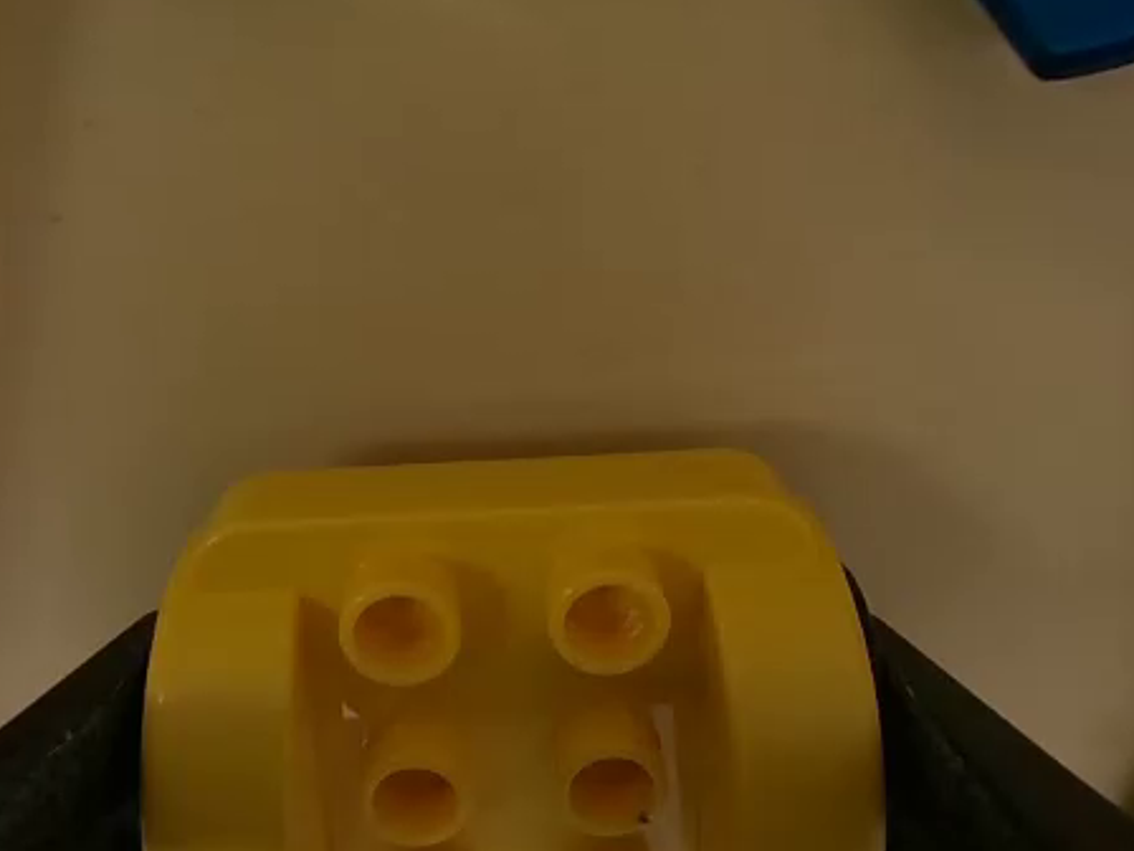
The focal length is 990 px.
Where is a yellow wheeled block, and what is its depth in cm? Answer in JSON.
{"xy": [517, 685], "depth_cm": 7.8}
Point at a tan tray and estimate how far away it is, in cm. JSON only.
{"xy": [626, 138], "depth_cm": 9.0}
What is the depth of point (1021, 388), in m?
0.099
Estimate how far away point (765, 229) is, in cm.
9.3
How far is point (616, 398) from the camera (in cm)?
9.7
